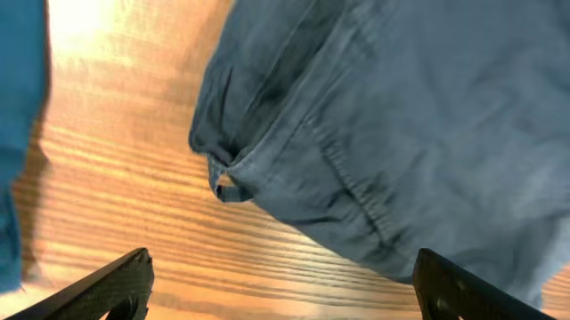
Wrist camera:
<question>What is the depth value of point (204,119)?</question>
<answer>Around 7.3 inches</answer>
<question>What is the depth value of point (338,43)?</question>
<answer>Around 7.6 inches</answer>
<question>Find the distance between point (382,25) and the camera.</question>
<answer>Around 7.7 inches</answer>
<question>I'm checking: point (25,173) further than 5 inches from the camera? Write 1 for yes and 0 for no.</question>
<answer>1</answer>
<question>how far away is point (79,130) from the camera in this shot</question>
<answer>Around 6.7 inches</answer>
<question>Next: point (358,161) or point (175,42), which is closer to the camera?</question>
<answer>Point (175,42)</answer>
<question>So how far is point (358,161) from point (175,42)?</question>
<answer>Around 6.1 inches</answer>
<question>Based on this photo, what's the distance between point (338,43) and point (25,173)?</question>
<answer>Around 8.3 inches</answer>
